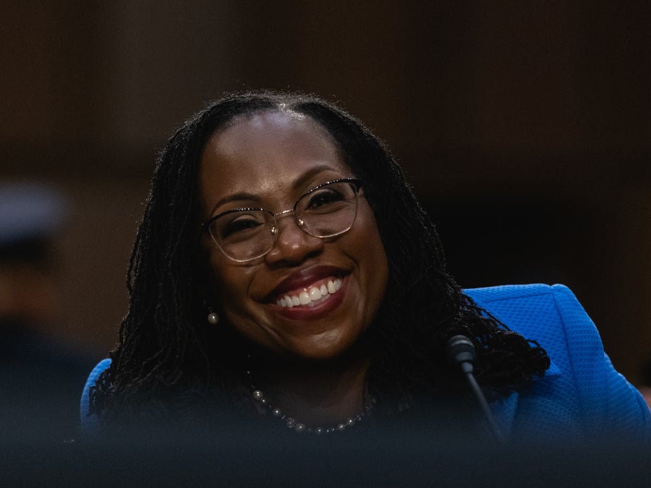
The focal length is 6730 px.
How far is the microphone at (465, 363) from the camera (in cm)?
487.4
